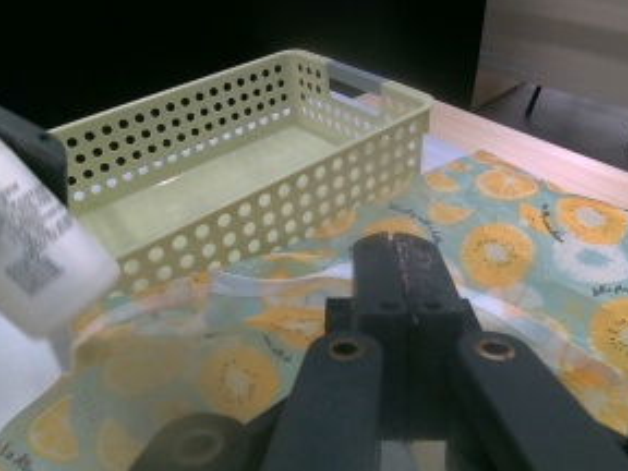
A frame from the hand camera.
Range to the surface at (299,77), in centimeters?
Answer: 49.3cm
Range to the surface at (86,284), in centimeters?
Answer: 13.3cm
Range to the surface at (363,332), in centimeters?
Answer: 8.1cm
Range to the surface at (92,373), in centimeters?
Answer: 24.7cm
